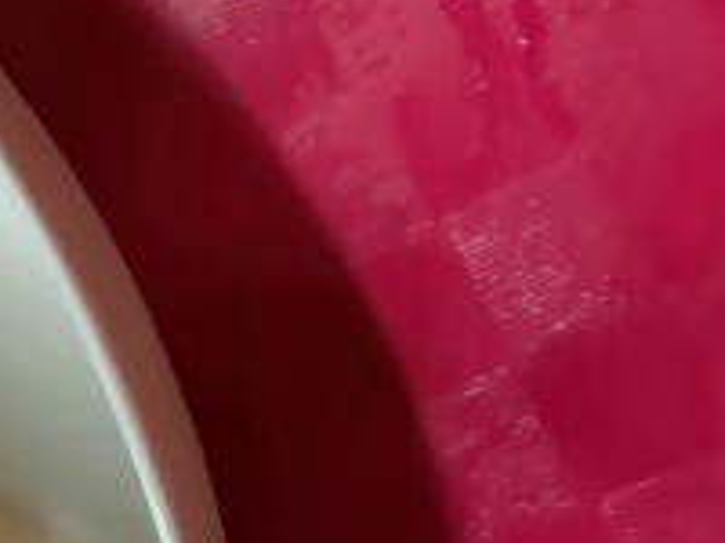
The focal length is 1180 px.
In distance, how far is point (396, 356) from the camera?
0.10m

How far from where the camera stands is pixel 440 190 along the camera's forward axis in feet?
0.31

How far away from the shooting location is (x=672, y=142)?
87mm

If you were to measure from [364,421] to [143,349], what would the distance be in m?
0.02

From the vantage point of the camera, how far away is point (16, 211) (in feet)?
0.31

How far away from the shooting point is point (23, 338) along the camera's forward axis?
101 mm

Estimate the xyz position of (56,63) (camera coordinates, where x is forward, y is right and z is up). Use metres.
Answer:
(0.103, -0.028, 0.019)

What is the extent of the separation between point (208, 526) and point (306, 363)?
0.63 inches

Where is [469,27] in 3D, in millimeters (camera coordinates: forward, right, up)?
(90, 8, 18)

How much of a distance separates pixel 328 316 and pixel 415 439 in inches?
0.49

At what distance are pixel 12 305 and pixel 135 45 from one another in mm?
25

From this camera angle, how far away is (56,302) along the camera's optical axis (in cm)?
9.9

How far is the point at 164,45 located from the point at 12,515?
0.04 m

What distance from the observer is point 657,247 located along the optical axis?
0.09 metres

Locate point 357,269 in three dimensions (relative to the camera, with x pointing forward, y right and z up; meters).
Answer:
(0.097, -0.001, 0.000)

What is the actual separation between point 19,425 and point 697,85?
0.06m

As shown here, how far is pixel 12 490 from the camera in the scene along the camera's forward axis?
10.5 centimetres

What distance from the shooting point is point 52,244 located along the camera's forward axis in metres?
0.09
